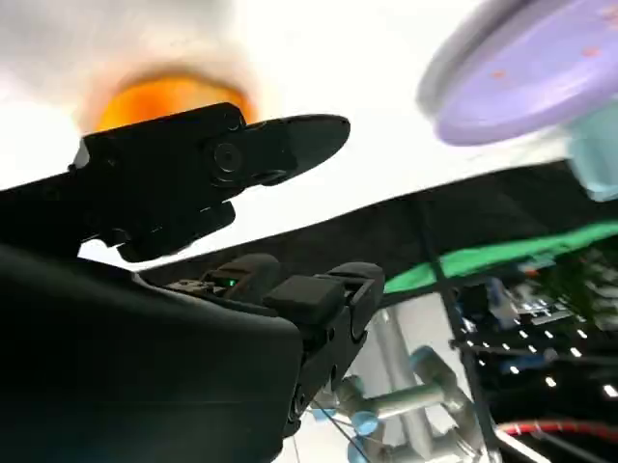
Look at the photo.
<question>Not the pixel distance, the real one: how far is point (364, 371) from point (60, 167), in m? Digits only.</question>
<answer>1.693</answer>
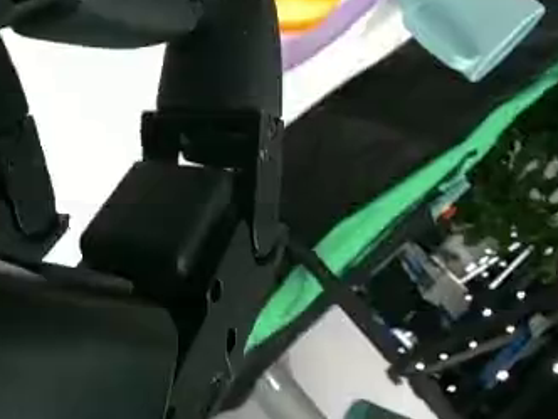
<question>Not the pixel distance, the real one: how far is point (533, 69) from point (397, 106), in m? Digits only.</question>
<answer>0.216</answer>
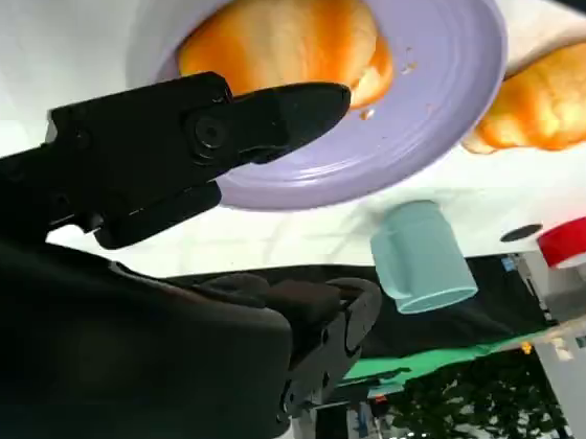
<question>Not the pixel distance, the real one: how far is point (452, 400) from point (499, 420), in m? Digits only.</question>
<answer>0.409</answer>
